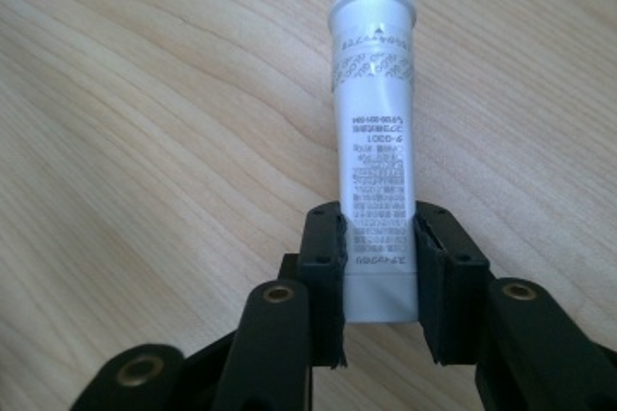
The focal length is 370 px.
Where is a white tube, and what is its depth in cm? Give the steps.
Pixel: (371, 23)
Edge pixels: (340, 161), (412, 160)
Apparent size = √((412 - 340)² + (161 - 160)²) = 72 px
Actual size ≈ 1.7 cm
Distance = focal length × actual size / apparent size = 370 × 1.7 / 72 = 8.7 cm
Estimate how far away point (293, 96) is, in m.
0.137
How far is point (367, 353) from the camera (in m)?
0.118
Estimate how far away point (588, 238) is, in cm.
12.4
